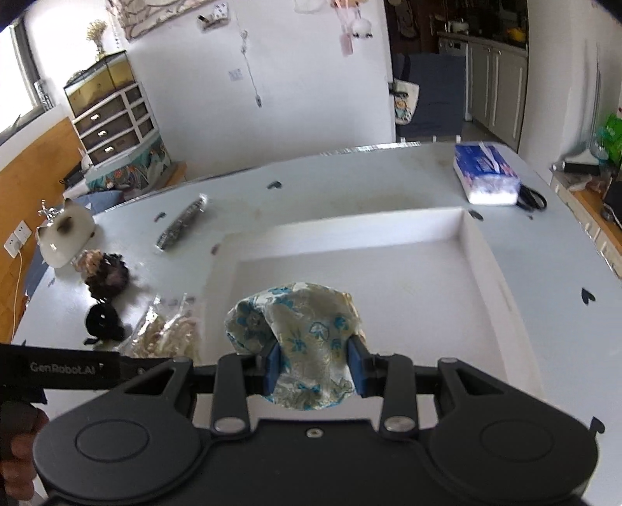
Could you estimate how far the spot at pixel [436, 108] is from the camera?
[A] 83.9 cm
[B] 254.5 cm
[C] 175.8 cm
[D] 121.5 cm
[D] 121.5 cm
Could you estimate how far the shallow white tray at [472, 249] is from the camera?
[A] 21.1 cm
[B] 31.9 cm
[B] 31.9 cm
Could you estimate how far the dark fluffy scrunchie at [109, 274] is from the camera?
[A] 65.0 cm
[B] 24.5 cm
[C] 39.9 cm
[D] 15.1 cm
[C] 39.9 cm
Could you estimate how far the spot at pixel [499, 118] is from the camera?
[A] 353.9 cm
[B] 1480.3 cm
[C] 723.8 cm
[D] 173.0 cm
[D] 173.0 cm
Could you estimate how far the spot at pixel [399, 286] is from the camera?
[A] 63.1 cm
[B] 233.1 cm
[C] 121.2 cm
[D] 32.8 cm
[D] 32.8 cm
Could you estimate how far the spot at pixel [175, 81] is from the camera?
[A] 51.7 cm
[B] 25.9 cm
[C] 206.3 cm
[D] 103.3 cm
[D] 103.3 cm
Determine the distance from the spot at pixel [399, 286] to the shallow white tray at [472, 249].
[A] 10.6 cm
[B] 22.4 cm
[A] 10.6 cm
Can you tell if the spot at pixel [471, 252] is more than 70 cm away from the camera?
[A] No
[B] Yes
[A] No
